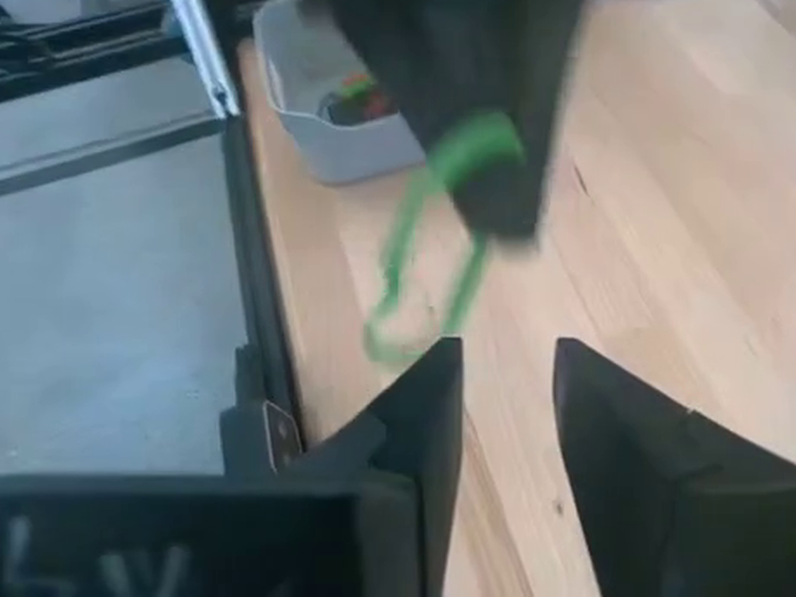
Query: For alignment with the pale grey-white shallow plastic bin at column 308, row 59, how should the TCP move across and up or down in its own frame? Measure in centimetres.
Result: The in-plane displacement from the gripper axis to the pale grey-white shallow plastic bin at column 308, row 59 amounts to 13.1 centimetres to the left and 6.6 centimetres up.
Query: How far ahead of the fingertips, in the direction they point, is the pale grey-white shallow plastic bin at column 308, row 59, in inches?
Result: It's 16.2 inches.
